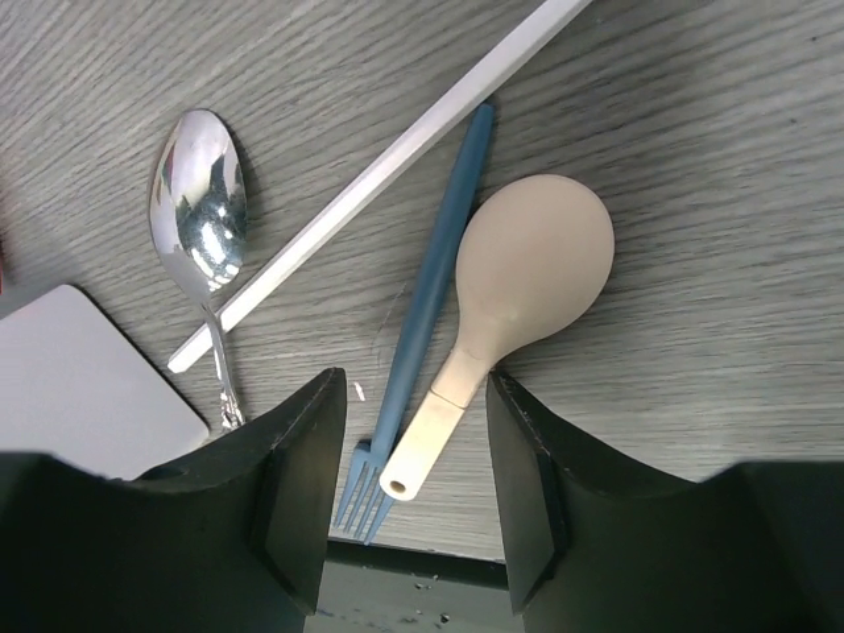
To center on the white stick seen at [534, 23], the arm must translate right.
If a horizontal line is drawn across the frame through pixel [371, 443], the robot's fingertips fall above it.
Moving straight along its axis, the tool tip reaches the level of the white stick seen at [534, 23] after 0.016 m.
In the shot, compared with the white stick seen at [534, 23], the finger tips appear lower.
